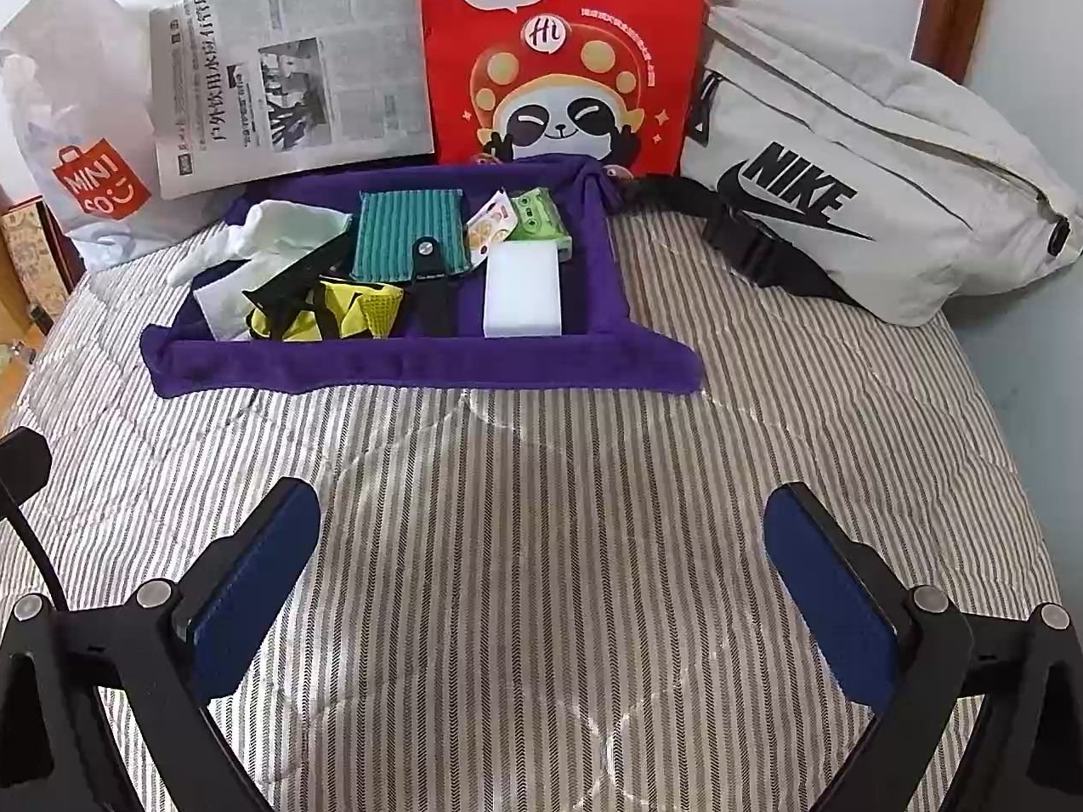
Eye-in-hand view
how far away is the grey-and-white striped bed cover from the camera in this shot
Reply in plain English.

It's roughly 0.236 meters from the lens.

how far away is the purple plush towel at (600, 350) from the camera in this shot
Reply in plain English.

It's roughly 0.318 meters from the lens.

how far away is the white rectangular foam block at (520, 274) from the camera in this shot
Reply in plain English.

It's roughly 0.353 meters from the lens.

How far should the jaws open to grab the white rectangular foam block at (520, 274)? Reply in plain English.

My estimate is 0.049 meters.

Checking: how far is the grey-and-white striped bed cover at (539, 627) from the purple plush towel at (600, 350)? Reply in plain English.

0.165 meters

